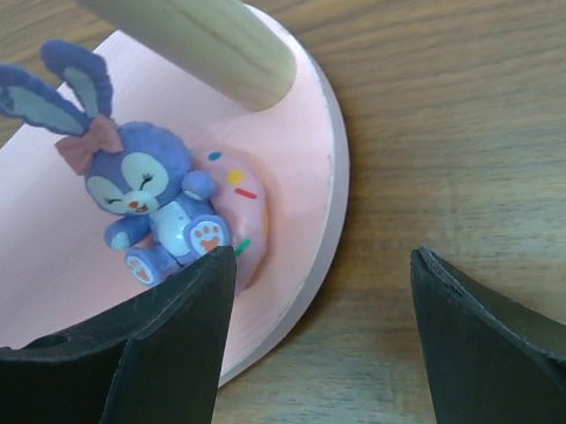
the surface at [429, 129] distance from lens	7.2 inches
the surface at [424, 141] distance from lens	7.2 inches
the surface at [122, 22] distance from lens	5.1 inches
